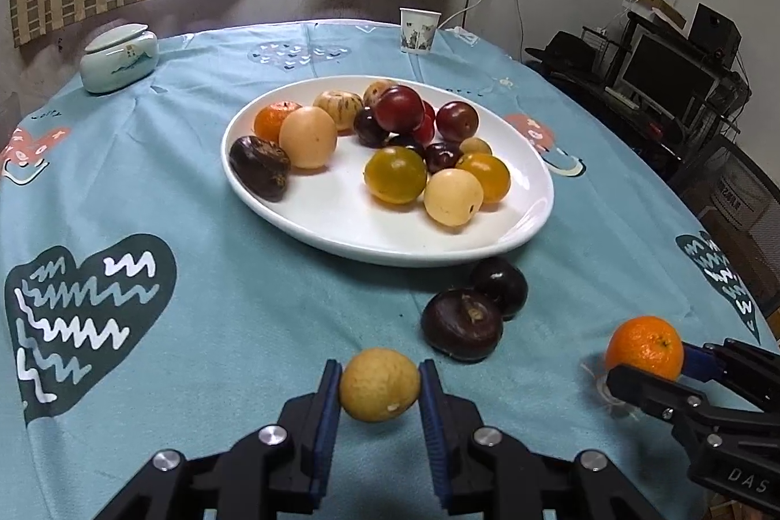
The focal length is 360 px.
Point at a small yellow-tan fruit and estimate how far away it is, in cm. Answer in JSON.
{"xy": [379, 385], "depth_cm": 11.2}
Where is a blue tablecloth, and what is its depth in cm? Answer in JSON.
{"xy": [240, 316], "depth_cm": 17.7}
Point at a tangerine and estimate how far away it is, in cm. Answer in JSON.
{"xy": [645, 345], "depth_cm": 13.6}
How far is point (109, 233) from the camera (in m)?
0.199
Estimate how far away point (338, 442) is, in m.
0.143
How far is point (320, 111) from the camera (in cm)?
23.7
